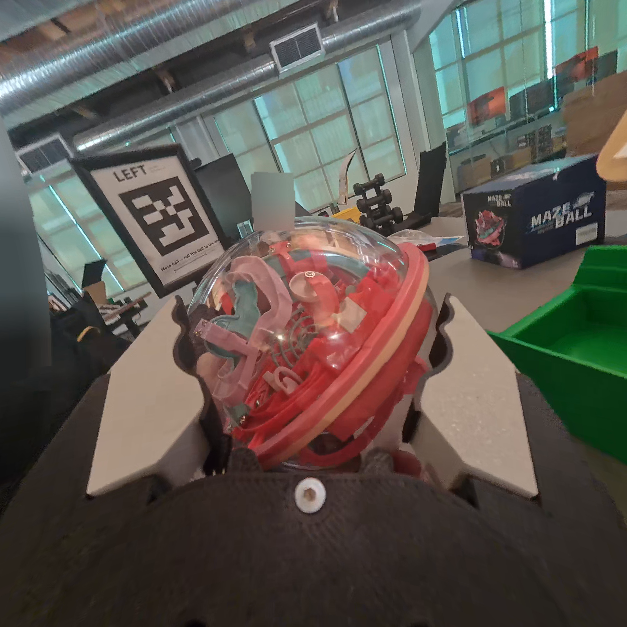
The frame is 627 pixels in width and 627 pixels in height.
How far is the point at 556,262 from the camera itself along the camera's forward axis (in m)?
0.517

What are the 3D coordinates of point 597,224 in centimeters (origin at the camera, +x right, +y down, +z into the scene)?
(55.1, -17.2, 51.1)

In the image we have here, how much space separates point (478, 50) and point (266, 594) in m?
6.509

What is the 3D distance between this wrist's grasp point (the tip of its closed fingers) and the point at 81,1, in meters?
3.351

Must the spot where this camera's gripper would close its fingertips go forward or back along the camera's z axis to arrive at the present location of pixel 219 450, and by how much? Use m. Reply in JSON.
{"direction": "back", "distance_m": 0.074}

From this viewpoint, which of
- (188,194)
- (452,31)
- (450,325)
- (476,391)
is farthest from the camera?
(452,31)

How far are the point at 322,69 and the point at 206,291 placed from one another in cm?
588.6

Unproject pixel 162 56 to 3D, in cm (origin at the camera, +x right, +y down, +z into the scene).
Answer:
(-149.1, -253.7, 260.2)

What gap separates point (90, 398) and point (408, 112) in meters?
6.044

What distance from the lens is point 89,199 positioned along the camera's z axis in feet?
14.927

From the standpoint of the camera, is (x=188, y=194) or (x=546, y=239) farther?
(x=188, y=194)

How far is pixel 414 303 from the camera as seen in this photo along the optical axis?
0.115 metres

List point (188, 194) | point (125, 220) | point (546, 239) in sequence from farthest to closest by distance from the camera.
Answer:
point (188, 194), point (125, 220), point (546, 239)

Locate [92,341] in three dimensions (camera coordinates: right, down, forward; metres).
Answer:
(-0.998, 0.124, 1.186)

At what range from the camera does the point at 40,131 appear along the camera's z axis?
352.0 centimetres

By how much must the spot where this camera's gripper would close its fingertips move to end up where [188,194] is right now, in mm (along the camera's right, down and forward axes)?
(-324, -292, 528)

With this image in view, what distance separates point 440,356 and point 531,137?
21.391ft

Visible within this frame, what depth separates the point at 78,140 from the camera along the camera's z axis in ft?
12.084

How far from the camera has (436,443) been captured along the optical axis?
65 mm

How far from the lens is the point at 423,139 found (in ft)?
14.997

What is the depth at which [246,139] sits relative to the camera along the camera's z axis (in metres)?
4.608

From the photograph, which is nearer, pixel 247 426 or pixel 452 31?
pixel 247 426

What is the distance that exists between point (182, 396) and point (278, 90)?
18.972ft

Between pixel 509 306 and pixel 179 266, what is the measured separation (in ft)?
2.351

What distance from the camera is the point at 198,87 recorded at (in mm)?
3621

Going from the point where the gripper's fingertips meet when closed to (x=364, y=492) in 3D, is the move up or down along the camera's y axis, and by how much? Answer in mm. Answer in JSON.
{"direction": "down", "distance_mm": 49}
